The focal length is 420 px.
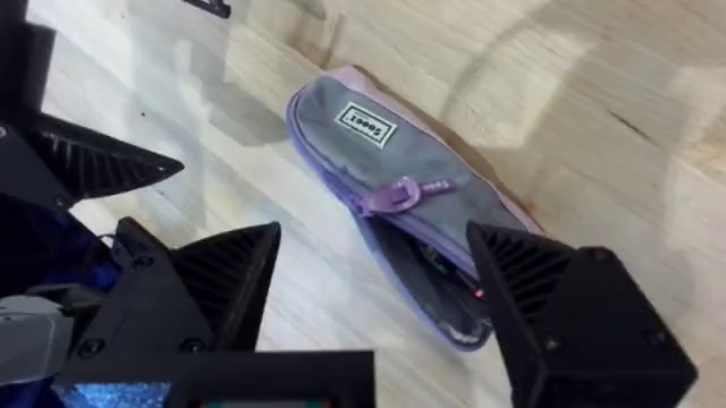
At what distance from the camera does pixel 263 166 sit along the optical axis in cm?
39.9

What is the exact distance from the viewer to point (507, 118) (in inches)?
11.71

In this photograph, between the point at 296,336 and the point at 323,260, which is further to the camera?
the point at 296,336

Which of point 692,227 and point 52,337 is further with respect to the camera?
point 52,337

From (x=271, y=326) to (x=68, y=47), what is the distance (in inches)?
15.02

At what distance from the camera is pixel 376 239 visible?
257 mm

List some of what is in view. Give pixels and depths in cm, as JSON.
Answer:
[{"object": "bag", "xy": [374, 143], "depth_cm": 27.6}]

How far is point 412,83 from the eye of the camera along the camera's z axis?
31.7cm

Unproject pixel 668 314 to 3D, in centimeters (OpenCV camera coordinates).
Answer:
(21.4, 8.3, 29.4)

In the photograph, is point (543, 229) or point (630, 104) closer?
point (630, 104)

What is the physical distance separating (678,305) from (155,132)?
49.1 centimetres

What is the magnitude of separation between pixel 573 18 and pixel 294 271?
1.057ft

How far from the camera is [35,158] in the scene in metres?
0.229

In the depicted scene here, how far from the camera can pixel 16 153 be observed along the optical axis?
8.95 inches

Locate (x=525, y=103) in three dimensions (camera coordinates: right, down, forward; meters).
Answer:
(0.110, -0.066, 0.290)

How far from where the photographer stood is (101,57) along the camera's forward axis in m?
0.440

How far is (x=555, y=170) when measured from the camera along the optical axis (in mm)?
295

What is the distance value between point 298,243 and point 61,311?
0.678 feet
